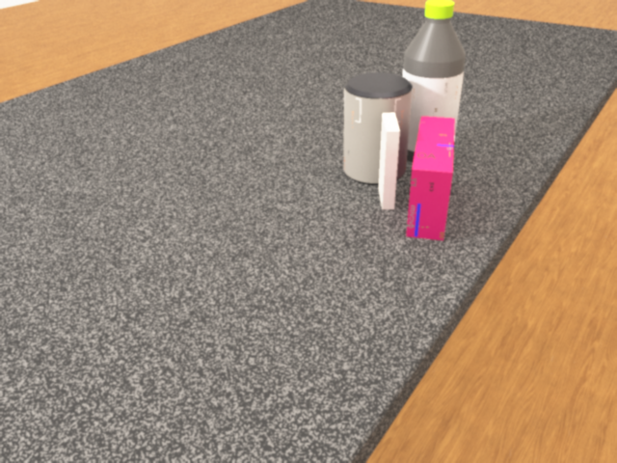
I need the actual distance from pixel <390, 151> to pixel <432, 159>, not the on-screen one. ~1.9 inches
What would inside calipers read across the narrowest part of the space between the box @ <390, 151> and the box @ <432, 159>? ~0.7 inches
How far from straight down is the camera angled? ~55°
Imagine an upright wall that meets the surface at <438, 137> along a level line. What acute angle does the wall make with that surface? ~90°
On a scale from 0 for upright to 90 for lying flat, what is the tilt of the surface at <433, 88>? ~0°
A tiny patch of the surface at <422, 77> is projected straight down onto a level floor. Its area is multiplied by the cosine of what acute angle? ~90°
